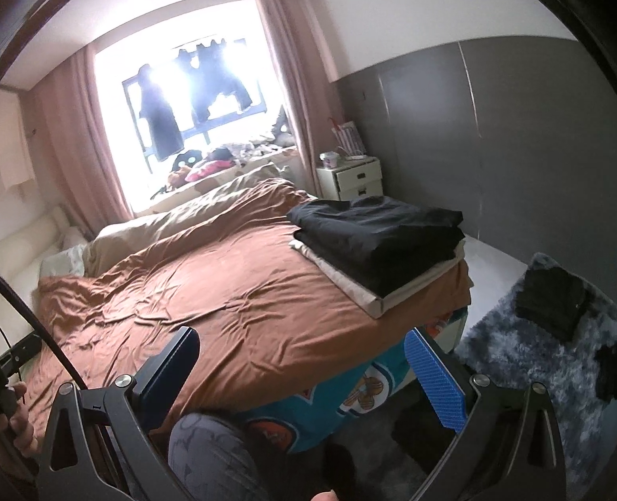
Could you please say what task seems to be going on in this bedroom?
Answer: Someone seems to be folding or tidying fabric items with hand-held grippers.
am i right that pixel <356, 399> is further from camera than pixel <488, 332>
Answer yes or no.
Answer: no
Along the viewing direction, how far away is pixel <452, 273>, in mm?
Answer: 512
Estimate the camera's range to the white nightstand at <353, 181>. (Unit: mm)
Answer: 1910
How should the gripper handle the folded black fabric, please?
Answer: Please support the stack from underneath and lift it slowly so that it stays neatly folded.
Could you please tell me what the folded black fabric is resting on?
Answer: A folded beige fabric on the bed
In this photo, does pixel <398, 68> lie less than 700 mm from the point the shot was taken from? Answer yes or no.
Answer: no
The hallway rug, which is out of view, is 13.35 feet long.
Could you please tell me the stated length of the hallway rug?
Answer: 13.35 feet
